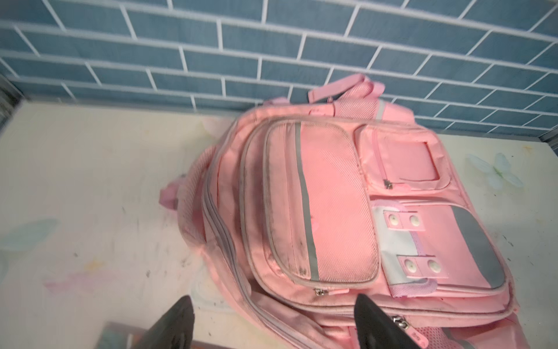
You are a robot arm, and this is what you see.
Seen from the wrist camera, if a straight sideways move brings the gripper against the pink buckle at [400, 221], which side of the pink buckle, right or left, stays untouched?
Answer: right
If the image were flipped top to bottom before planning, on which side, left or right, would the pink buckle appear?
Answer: right
